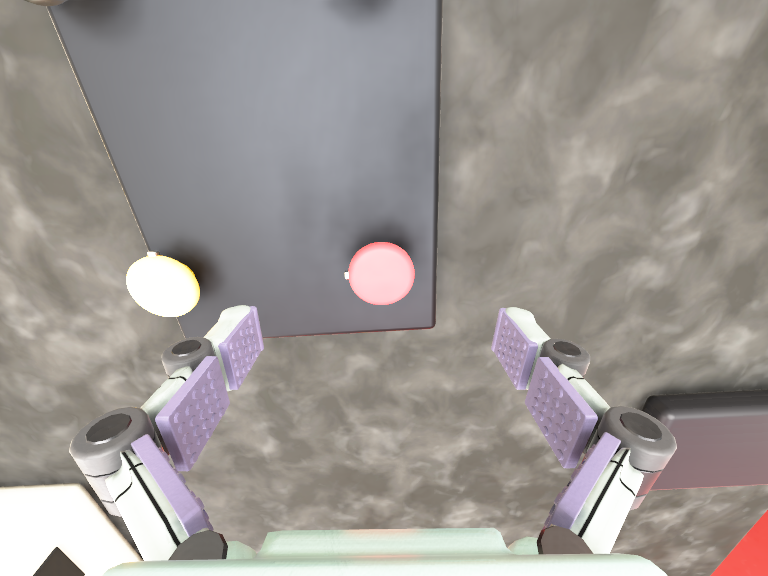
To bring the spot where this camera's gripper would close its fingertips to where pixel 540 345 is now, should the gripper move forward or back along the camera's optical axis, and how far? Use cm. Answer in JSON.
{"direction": "back", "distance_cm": 2.8}

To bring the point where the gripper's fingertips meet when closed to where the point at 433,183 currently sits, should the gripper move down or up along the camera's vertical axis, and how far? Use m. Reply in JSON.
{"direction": "up", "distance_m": 0.083}

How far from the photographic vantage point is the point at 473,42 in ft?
0.575

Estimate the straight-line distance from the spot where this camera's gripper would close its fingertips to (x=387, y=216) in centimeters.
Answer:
8.7

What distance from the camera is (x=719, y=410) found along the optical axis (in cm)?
27.6

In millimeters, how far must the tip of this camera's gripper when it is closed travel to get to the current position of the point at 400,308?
91

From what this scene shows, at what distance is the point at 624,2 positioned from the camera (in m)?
0.169

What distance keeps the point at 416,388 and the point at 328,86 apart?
0.250 m

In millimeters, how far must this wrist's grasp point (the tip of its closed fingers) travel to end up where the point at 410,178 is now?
100

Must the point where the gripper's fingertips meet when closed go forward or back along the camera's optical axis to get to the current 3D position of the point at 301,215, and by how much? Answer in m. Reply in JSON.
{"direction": "forward", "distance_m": 0.058}

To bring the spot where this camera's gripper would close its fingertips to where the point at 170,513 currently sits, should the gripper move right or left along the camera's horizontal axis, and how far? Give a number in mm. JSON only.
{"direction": "left", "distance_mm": 39}

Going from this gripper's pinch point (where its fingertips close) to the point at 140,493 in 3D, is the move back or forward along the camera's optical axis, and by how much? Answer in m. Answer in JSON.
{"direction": "back", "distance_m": 0.074}

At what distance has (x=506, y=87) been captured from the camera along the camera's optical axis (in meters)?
0.185

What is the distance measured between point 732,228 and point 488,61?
0.732 ft

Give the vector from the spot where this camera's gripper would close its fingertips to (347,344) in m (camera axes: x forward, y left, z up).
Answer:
(0.129, 0.030, -0.032)

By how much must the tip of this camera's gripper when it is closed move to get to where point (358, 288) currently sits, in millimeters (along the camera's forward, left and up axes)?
(53, 14, 17)

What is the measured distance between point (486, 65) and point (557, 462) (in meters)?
0.393

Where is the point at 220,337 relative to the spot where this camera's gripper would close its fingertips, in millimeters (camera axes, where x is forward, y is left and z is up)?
(-30, 57, 0)

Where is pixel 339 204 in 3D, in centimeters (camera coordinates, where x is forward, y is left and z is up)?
(19.4, 2.8, 5.3)

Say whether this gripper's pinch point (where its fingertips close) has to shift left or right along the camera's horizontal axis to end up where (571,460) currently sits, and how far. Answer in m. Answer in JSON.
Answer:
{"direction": "right", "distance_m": 0.057}
